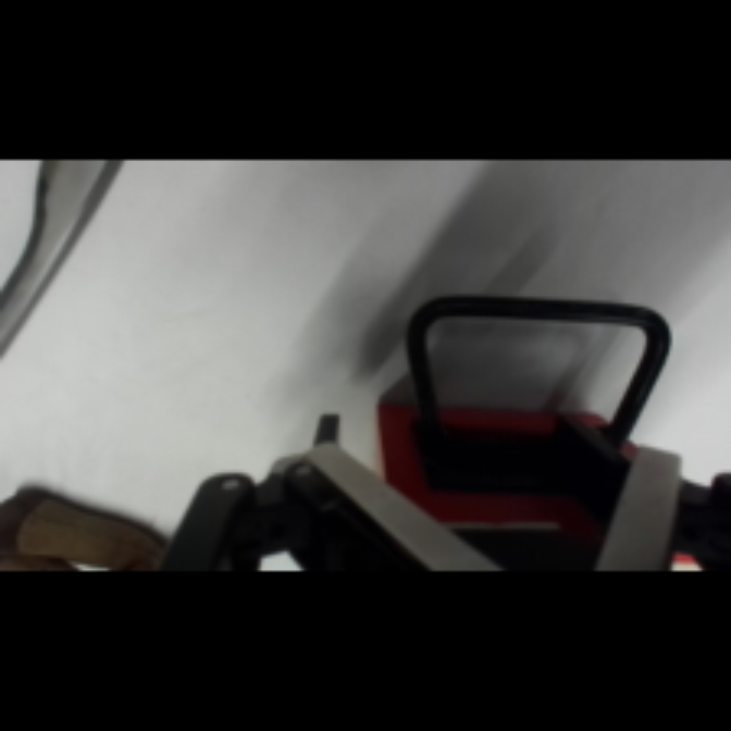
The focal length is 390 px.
Where along the depth axis is the point at <70, 451>, counting from the camera? (Unit: mm)
212 mm
Where along the depth axis is the point at <311, 282>, counting from the camera? (Unit: mm)
177 mm
Where along the depth axis is the point at <132, 246>, counting from the camera? (Unit: mm)
168 mm
